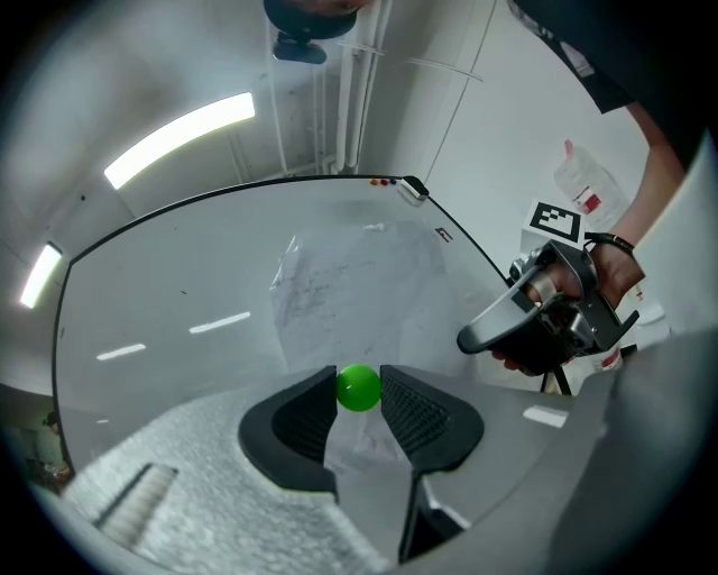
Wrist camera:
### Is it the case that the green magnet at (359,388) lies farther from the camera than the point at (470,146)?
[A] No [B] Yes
A

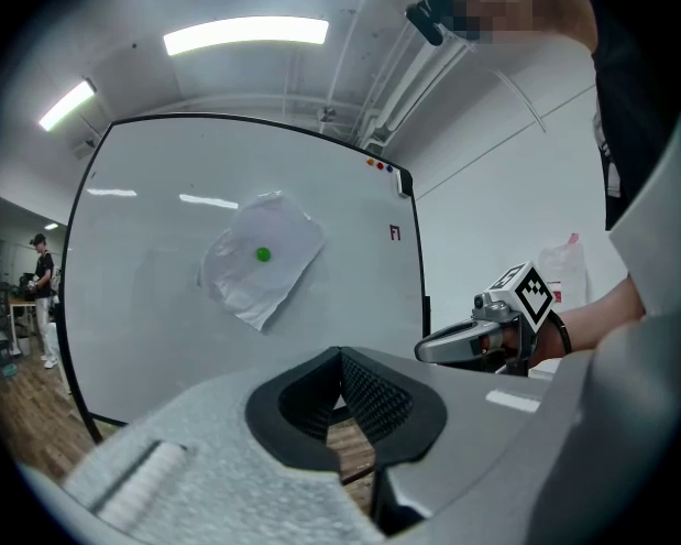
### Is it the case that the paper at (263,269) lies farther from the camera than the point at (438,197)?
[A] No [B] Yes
A

